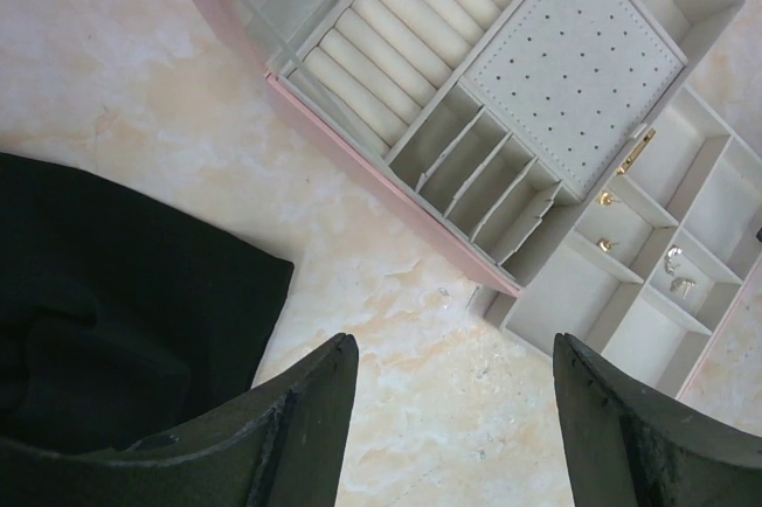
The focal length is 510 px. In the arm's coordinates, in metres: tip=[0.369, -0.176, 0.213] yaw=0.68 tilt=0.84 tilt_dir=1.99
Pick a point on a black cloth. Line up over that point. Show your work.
Black cloth: at (89, 292)
Going straight down, the gripper lands at: (372, 289)
Error right in the picture ~ -0.146 m
Error up in the picture ~ 0.005 m
Picture right, in the arm's axes = (cos(yaw), sin(yaw)) = (cos(0.68), sin(0.68)) = (0.778, 0.629)
Picture up, in the arm's axes = (-sin(yaw), cos(yaw)) = (-0.629, 0.778)
Move = error right * picture right + error up * picture up = -0.146 * (0.778, 0.629) + 0.005 * (-0.629, 0.778) = (-0.117, -0.088) m
Goal = tip + move = (0.369, -0.176) + (-0.117, -0.088) = (0.252, -0.264) m
Distance to move = sqrt((-0.117)**2 + (-0.088)**2) = 0.146 m
Lined up before moving (within 0.02 m)? 0.146 >= 0.02, so no
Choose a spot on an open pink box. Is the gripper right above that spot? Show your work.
Open pink box: at (558, 70)
Going straight down, the gripper lands at: (372, 289)
Error right in the picture ~ 0.100 m
Error up in the picture ~ 0.132 m
Picture right, in the arm's axes = (cos(yaw), sin(yaw)) = (cos(0.68), sin(0.68)) = (0.778, 0.629)
Picture up, in the arm's axes = (-sin(yaw), cos(yaw)) = (-0.629, 0.778)
Move = error right * picture right + error up * picture up = 0.100 * (0.778, 0.629) + 0.132 * (-0.629, 0.778) = (-0.005, 0.166) m
Goal = tip + move = (0.369, -0.176) + (-0.005, 0.166) = (0.364, -0.010) m
Distance to move = sqrt((-0.005)**2 + 0.166**2) = 0.166 m
Lined up (within 0.02 m)? 0.166 >= 0.02, so no
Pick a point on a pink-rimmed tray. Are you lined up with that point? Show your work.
Pink-rimmed tray: at (712, 337)
Going straight down, the gripper lands at: (372, 289)
Error right in the picture ~ 0.270 m
Error up in the picture ~ -0.042 m
Picture right, in the arm's axes = (cos(yaw), sin(yaw)) = (cos(0.68), sin(0.68)) = (0.778, 0.629)
Picture up, in the arm's axes = (-sin(yaw), cos(yaw)) = (-0.629, 0.778)
Move = error right * picture right + error up * picture up = 0.270 * (0.778, 0.629) + (-0.042) * (-0.629, 0.778) = (0.236, 0.137) m
Goal = tip + move = (0.369, -0.176) + (0.236, 0.137) = (0.605, -0.039) m
Distance to move = sqrt(0.236**2 + 0.137**2) = 0.273 m
Lined up (within 0.02 m)? 0.273 >= 0.02, so no
